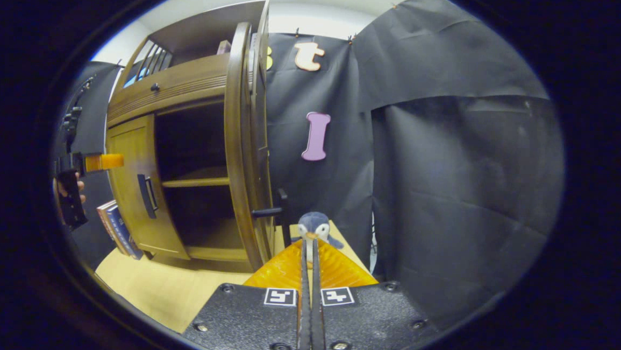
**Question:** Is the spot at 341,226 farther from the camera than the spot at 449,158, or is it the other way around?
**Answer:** The spot at 341,226.

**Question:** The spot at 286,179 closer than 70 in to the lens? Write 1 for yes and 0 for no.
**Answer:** 1

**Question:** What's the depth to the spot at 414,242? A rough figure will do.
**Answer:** 23 in.

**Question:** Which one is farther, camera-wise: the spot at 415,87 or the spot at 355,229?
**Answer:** The spot at 355,229.

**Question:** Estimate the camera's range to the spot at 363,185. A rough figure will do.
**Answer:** 44 in.

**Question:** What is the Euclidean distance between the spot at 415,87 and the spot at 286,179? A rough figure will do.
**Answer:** 35 in.

